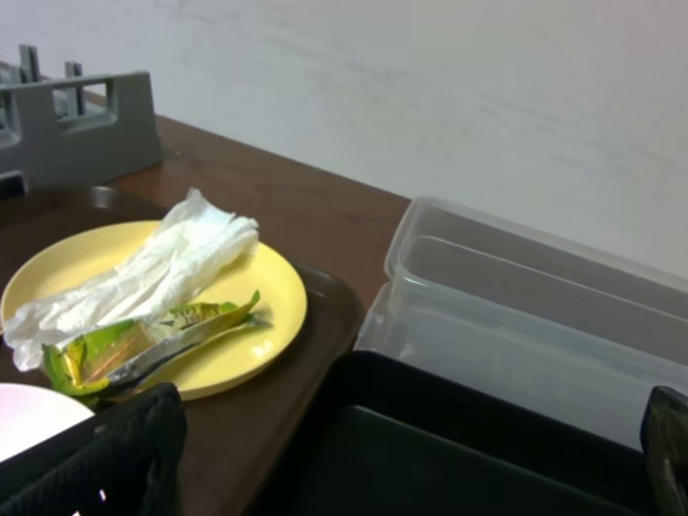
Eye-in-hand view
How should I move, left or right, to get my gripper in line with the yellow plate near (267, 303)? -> left
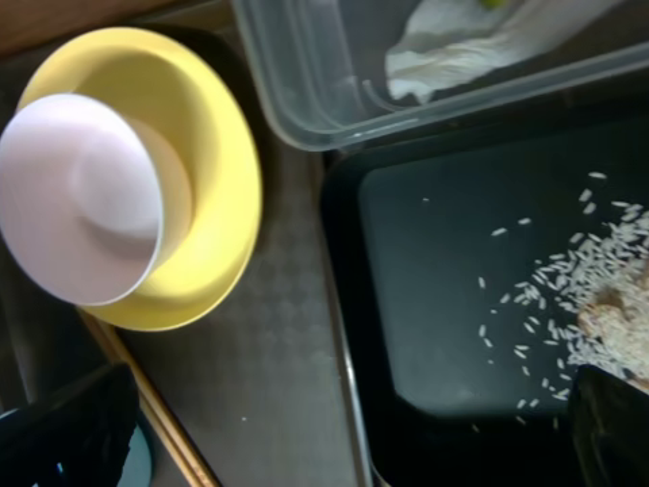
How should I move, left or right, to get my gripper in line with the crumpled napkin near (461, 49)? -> right
